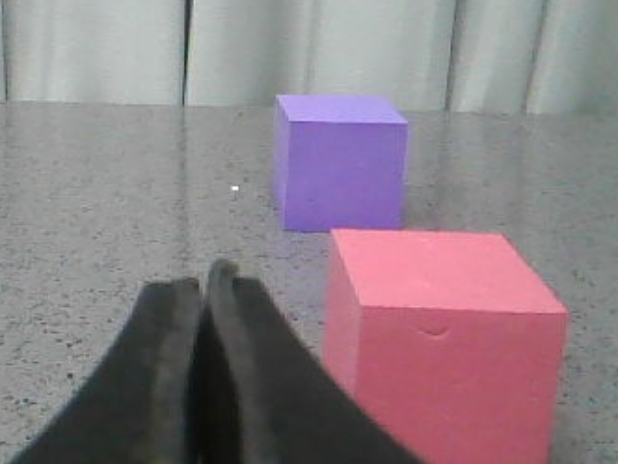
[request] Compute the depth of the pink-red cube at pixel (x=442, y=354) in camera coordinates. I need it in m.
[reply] Around 0.281 m
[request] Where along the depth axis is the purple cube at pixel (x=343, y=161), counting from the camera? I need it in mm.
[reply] Around 474 mm
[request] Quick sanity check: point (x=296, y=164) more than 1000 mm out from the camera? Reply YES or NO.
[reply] NO
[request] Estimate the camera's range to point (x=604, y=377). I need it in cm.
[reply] Around 37.7 cm
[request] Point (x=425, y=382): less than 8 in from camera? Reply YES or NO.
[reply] NO
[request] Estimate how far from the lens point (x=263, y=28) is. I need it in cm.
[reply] Around 72.0 cm
